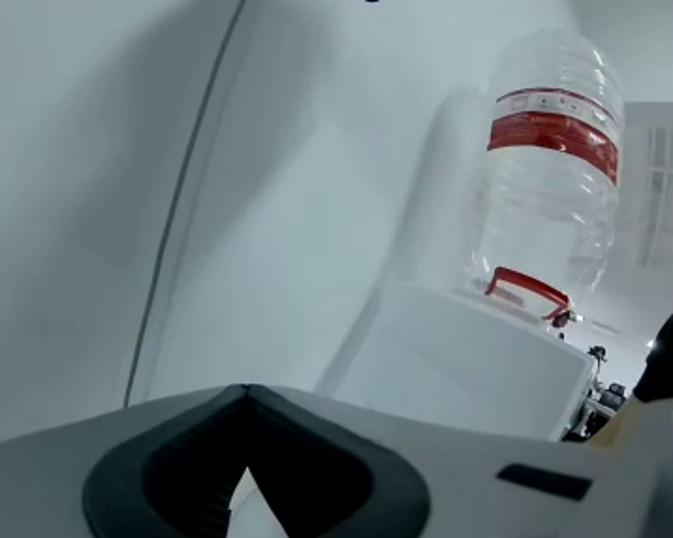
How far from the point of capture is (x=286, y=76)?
0.277 metres

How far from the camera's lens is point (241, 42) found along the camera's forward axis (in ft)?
0.772

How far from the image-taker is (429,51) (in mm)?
409

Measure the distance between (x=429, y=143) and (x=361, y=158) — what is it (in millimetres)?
152

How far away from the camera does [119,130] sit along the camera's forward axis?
0.620ft

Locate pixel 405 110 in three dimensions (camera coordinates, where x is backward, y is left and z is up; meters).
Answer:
(-0.398, -0.111, 0.230)

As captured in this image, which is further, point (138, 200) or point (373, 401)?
point (373, 401)

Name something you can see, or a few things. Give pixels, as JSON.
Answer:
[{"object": "water dispenser bottle", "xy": [549, 177]}]

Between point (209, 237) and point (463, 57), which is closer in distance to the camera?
point (209, 237)

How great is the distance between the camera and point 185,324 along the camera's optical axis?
27.9cm

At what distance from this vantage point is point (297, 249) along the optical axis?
13.46 inches

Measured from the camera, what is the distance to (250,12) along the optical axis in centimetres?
23.1

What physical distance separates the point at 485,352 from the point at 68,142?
1.547ft

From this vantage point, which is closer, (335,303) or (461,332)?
(461,332)

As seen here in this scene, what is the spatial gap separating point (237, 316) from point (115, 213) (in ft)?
0.586

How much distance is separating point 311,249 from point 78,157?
0.276 meters

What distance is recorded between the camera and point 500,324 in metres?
0.310

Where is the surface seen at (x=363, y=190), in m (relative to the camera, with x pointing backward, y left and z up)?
(-0.383, -0.039, 0.104)
